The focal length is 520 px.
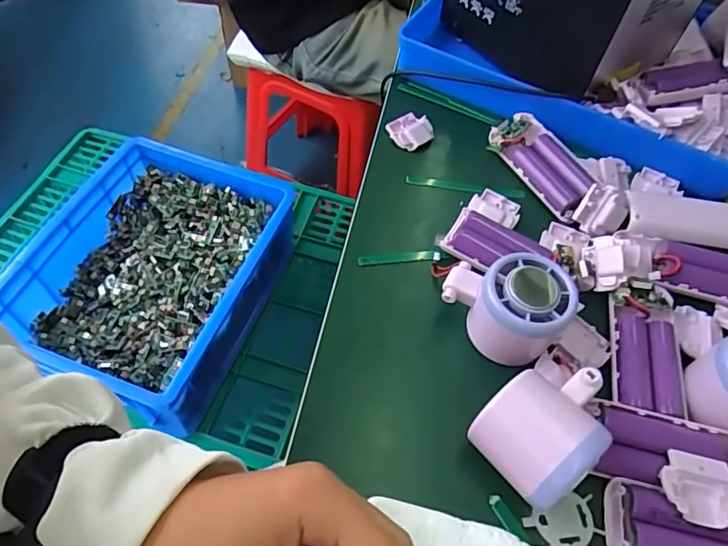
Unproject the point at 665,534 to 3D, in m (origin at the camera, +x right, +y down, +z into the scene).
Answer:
(0.159, 0.138, 0.277)

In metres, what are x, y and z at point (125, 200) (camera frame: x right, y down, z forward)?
(-0.334, -0.101, 0.714)

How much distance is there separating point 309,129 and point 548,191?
1.11 m

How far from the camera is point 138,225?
0.71m

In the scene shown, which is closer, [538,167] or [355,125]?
[538,167]

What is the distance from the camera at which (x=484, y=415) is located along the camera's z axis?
0.28 metres

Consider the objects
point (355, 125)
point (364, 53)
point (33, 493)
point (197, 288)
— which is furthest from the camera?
point (355, 125)

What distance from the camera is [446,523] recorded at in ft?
0.92

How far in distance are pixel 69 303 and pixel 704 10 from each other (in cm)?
77.6

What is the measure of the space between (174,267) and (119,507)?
0.49 metres

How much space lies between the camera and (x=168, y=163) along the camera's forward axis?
0.73m

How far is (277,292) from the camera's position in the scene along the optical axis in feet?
2.50

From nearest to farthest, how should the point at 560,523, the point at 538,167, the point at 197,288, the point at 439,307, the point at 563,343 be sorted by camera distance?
the point at 560,523 → the point at 563,343 → the point at 439,307 → the point at 538,167 → the point at 197,288

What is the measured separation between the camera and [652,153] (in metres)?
0.43

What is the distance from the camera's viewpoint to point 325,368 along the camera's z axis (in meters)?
0.41

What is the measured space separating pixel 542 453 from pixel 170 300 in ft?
1.71

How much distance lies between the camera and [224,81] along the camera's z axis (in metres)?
1.52

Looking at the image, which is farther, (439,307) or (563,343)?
(439,307)

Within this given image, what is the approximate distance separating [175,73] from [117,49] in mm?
323

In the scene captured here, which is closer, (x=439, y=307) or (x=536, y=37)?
(x=439, y=307)

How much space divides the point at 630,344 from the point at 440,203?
0.556ft

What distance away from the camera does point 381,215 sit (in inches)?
15.96

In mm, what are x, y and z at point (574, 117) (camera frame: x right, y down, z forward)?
(176, -130, 437)
